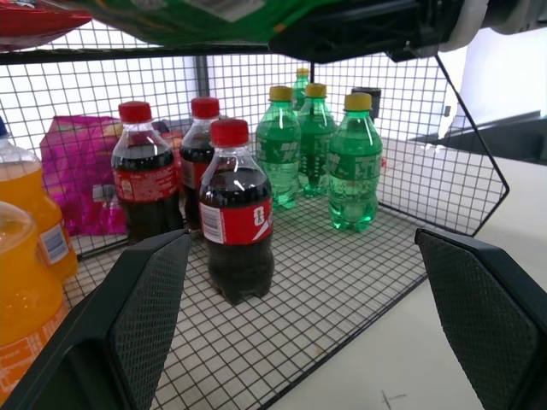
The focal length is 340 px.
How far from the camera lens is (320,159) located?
1.525 ft

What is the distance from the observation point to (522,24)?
0.601 ft

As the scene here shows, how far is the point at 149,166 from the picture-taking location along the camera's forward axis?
0.321 m

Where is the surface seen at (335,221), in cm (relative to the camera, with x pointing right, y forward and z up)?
(7.7, 41.0, -1.6)

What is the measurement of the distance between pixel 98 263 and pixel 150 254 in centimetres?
31.6

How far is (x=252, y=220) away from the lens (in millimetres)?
264

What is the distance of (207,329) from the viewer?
0.893 ft

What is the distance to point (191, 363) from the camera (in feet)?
0.793

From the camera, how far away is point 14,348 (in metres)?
0.185

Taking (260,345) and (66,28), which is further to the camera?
(260,345)

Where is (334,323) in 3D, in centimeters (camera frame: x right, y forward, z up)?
(5.1, 27.7, -9.5)

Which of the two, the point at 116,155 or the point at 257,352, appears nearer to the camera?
the point at 257,352

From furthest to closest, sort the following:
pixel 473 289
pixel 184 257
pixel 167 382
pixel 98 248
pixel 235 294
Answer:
pixel 98 248 → pixel 235 294 → pixel 167 382 → pixel 184 257 → pixel 473 289

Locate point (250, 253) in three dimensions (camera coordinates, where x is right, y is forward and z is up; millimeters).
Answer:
(-18, 276, -37)

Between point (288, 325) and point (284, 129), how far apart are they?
0.234 metres

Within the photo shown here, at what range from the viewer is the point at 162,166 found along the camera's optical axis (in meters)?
0.328

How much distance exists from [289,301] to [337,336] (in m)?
0.055

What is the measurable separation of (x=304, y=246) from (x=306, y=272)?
4.9cm

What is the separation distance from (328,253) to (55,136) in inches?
14.71

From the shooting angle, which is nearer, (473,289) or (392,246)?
(473,289)

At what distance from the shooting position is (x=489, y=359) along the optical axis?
69 mm

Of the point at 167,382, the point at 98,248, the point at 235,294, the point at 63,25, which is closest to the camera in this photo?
the point at 63,25

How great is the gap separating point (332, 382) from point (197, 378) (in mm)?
92
